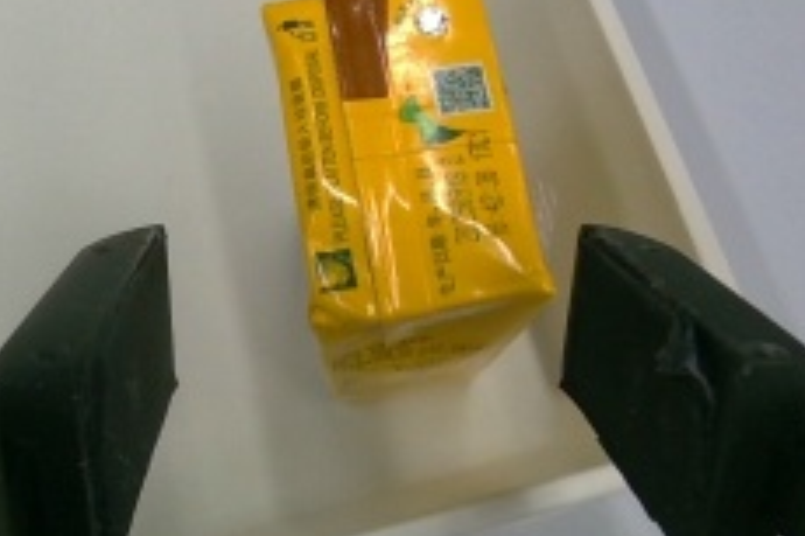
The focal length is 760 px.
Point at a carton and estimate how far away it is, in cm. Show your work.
Pixel: (411, 169)
Opposite edges: (295, 203), (519, 147)
Size in the image = √((519 − 295)² + (203 − 147)²) = 231 px
True size ≈ 3.9 cm
Depth = focal length × true size / size in the image = 760 × 3.9 / 231 = 12.8 cm
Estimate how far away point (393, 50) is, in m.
0.136
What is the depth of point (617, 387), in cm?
9.1
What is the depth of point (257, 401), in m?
0.223
